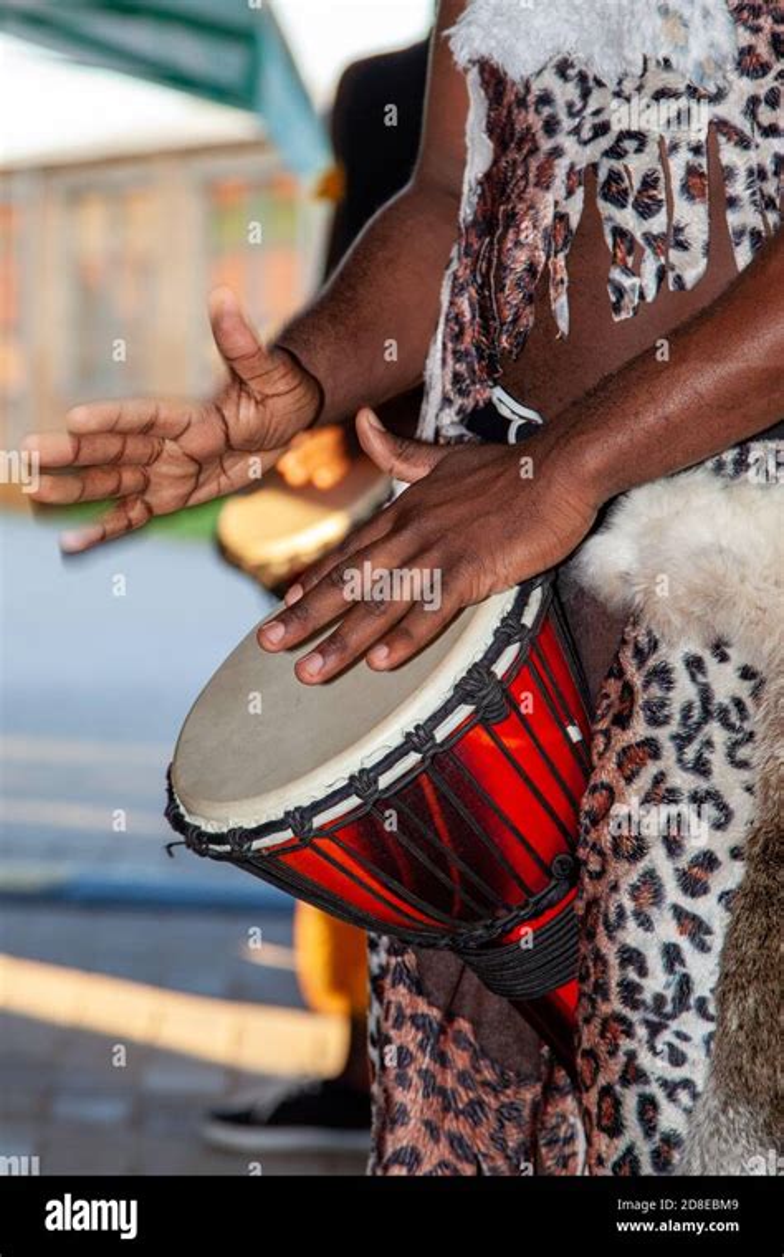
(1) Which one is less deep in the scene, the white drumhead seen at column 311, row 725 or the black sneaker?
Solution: The white drumhead.
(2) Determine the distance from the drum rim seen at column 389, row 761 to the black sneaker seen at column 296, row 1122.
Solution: 1.40 m.
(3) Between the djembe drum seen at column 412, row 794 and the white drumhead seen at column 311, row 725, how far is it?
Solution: 0.09 m.
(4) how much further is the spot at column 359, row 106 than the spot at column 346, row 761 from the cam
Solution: 1.36 m.
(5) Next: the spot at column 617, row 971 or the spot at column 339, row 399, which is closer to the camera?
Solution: The spot at column 617, row 971.
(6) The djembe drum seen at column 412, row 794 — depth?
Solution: 1.66 m.
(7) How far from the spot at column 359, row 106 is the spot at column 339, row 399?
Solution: 1.23 m.
